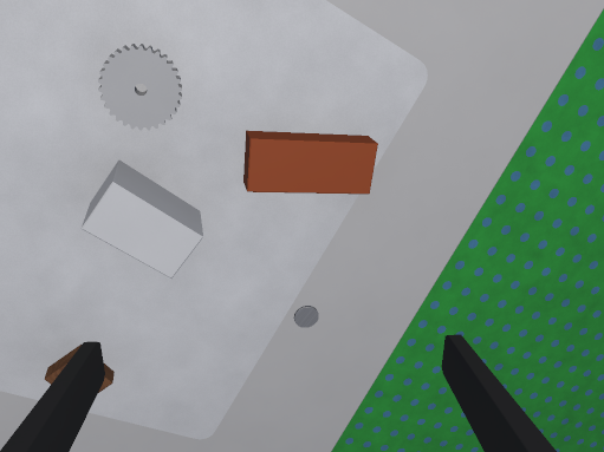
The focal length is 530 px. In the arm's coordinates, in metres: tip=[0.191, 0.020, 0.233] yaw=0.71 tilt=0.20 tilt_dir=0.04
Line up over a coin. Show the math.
Coin: pixel (306, 316)
Going straight down, the gripper lands at: (215, 141)
Offset right in the image ~ 0.059 m
Offset up in the image ~ -0.134 m
Image right, in the arm's axes = (cos(yaw), sin(yaw)) = (cos(0.71), sin(0.71)) = (0.758, 0.652)
Image up, in the arm's axes = (-sin(yaw), cos(yaw)) = (-0.652, 0.758)
Move = offset right * image right + offset up * image up = 0.059 * (0.758, 0.652) + (-0.134) * (-0.652, 0.758) = (0.132, -0.063) m
Goal = tip + move = (0.191, 0.020) + (0.132, -0.063) = (0.323, -0.043) m
Length of the move = sqrt(0.132**2 + (-0.063)**2) = 0.146 m
Already lined up (within 0.02 m)? 0.146 >= 0.02, so no
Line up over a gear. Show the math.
Gear: pixel (143, 72)
Going straight down, the gripper lands at: (215, 141)
Offset right in the image ~ -0.036 m
Offset up in the image ~ 0.041 m
Image right, in the arm's axes = (cos(yaw), sin(yaw)) = (cos(0.71), sin(0.71)) = (0.758, 0.652)
Image up, in the arm's axes = (-sin(yaw), cos(yaw)) = (-0.652, 0.758)
Move = offset right * image right + offset up * image up = -0.036 * (0.758, 0.652) + 0.041 * (-0.652, 0.758) = (-0.054, 0.008) m
Goal = tip + move = (0.191, 0.020) + (-0.054, 0.008) = (0.137, 0.028) m
Length of the move = sqrt((-0.054)**2 + 0.008**2) = 0.055 m
Already lined up (within 0.02 m)? 0.055 >= 0.02, so no
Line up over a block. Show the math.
Block: pixel (143, 220)
Going straight down, the gripper lands at: (215, 141)
Offset right in the image ~ -0.044 m
Offset up in the image ~ -0.031 m
Image right, in the arm's axes = (cos(yaw), sin(yaw)) = (cos(0.71), sin(0.71)) = (0.758, 0.652)
Image up, in the arm's axes = (-sin(yaw), cos(yaw)) = (-0.652, 0.758)
Move = offset right * image right + offset up * image up = -0.044 * (0.758, 0.652) + (-0.031) * (-0.652, 0.758) = (-0.013, -0.052) m
Goal = tip + move = (0.191, 0.020) + (-0.013, -0.052) = (0.178, -0.032) m
Length of the move = sqrt((-0.013)**2 + (-0.052)**2) = 0.054 m
Already lined up (within 0.02 m)? 0.054 >= 0.02, so no
